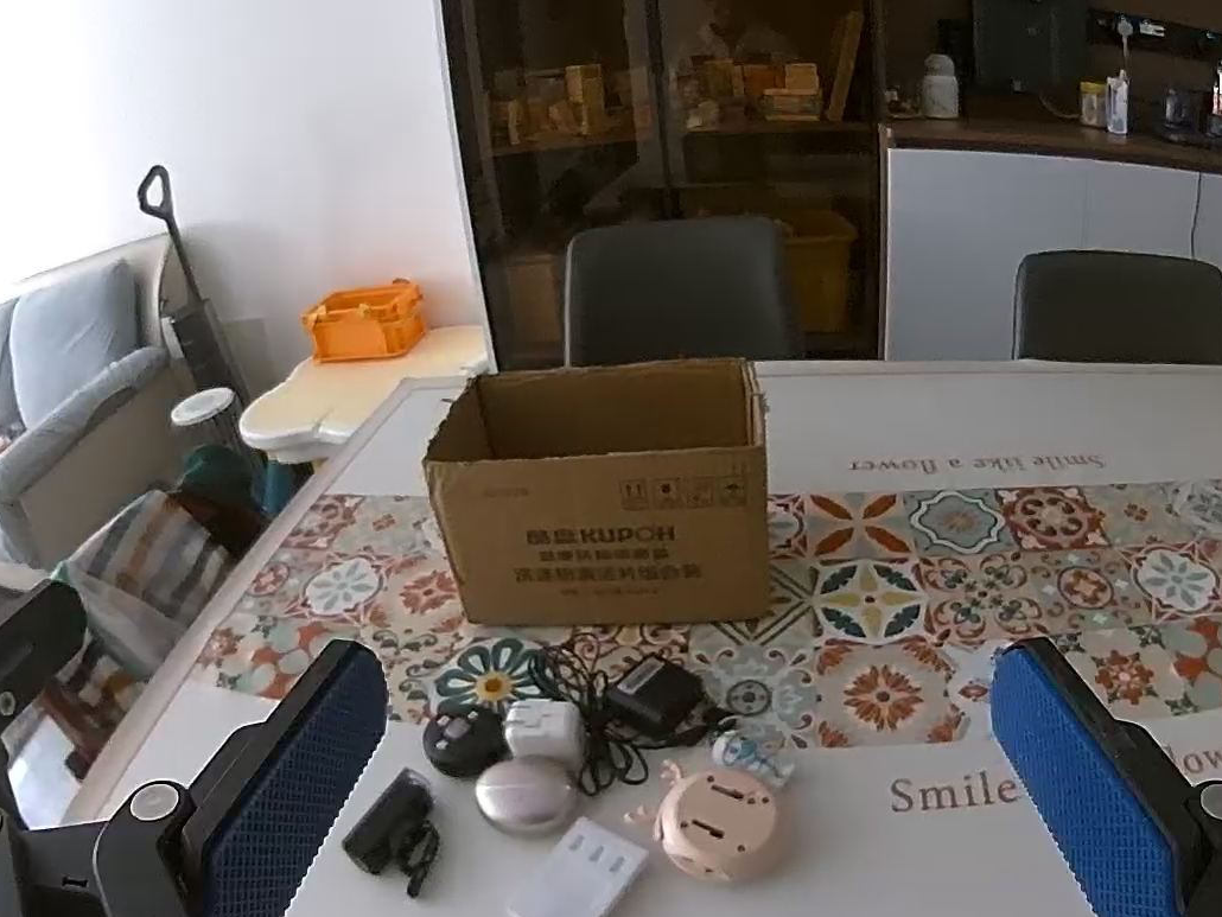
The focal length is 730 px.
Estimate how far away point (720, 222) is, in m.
1.204
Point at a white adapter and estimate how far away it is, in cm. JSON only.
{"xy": [594, 865], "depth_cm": 35.1}
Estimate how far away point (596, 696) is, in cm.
44.8
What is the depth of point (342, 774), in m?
0.092
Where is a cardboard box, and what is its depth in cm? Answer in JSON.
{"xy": [608, 496], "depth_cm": 47.7}
